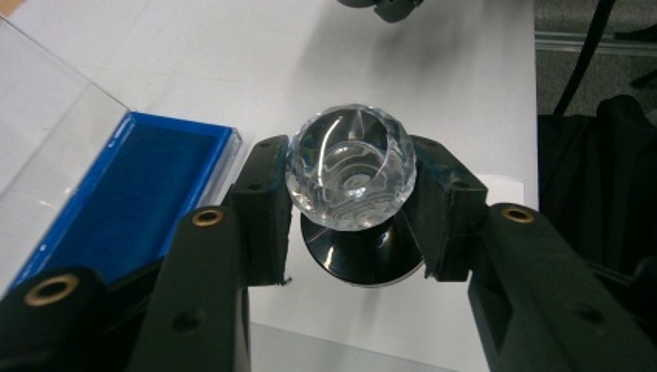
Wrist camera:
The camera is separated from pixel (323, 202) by 9.4 cm.
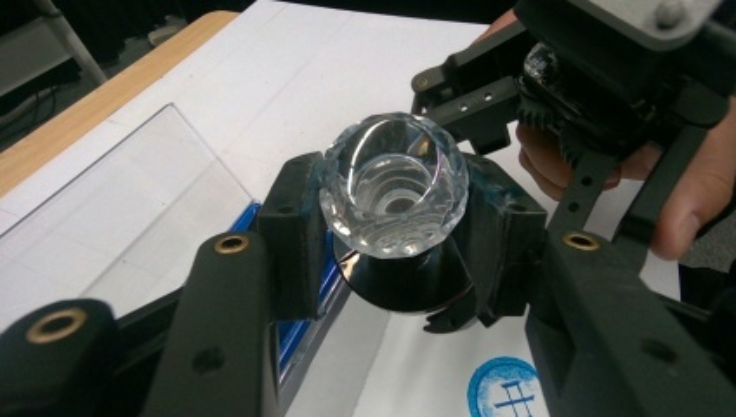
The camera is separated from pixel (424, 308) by 11.6 cm.
